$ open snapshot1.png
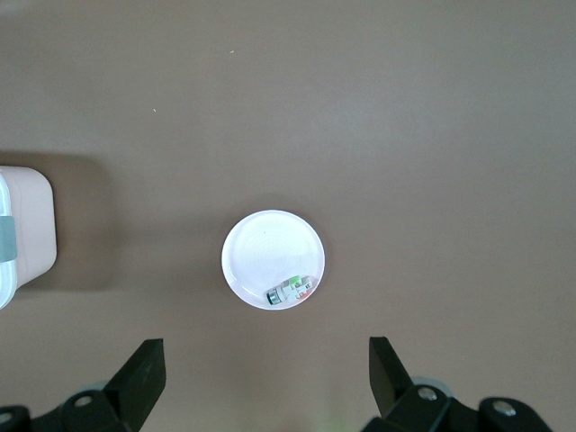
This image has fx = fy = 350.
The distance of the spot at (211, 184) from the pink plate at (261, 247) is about 6 inches.
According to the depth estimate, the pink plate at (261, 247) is 25 inches from the camera.
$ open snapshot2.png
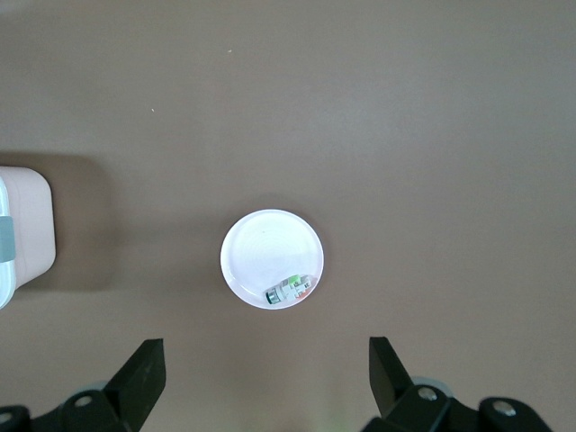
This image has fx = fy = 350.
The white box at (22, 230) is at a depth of 21 inches.
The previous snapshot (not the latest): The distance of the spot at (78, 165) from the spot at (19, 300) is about 12 inches.
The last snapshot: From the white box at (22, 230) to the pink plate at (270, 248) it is 15 inches.
